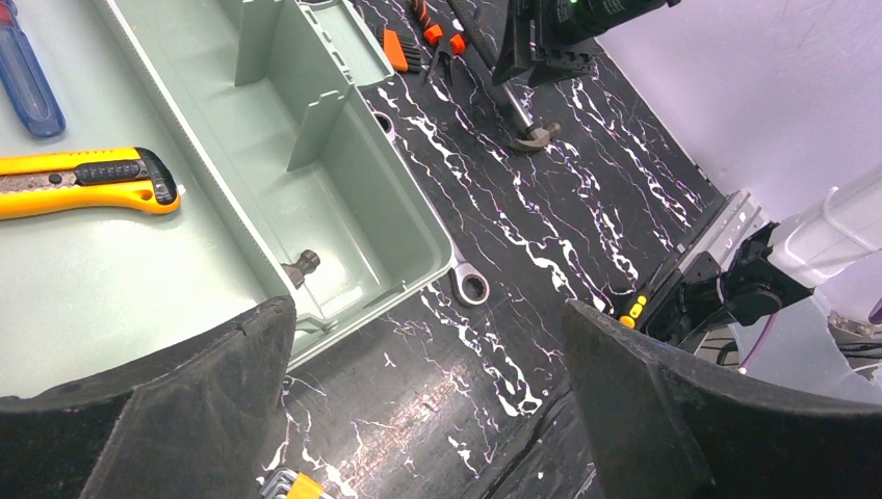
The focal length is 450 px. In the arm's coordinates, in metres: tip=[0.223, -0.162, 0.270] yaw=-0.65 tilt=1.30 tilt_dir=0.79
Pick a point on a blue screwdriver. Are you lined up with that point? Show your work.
Blue screwdriver: at (23, 77)
Where the gripper would land if lowered vertically: (297, 387)
Error right in the image ~ -0.177 m
Error up in the image ~ 0.133 m
Image right, in the arm's axes = (cos(yaw), sin(yaw)) = (cos(-0.65), sin(-0.65)) = (0.796, -0.605)
Image up, in the arm's axes = (-sin(yaw), cos(yaw)) = (0.605, 0.796)
Move = error right * image right + error up * image up = -0.177 * (0.796, -0.605) + 0.133 * (0.605, 0.796) = (-0.060, 0.213) m
Target = tip + move = (0.223, -0.162) + (-0.060, 0.213) = (0.163, 0.051) m
Distance to move = sqrt((-0.060)**2 + 0.213**2) = 0.221 m
Lined up (within 0.02 m)? 0.221 >= 0.02, so no
